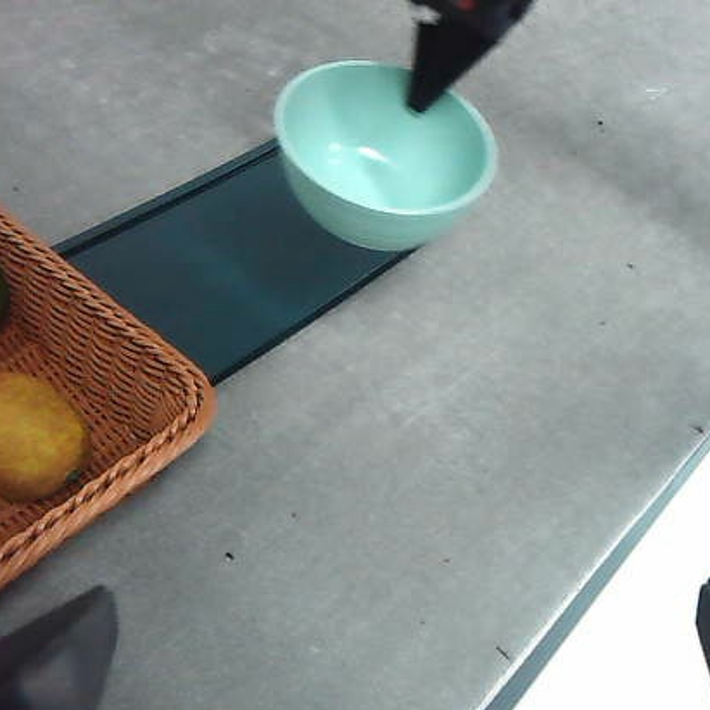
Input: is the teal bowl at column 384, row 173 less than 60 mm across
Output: No
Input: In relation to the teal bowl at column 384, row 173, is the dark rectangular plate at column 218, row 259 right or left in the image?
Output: Left
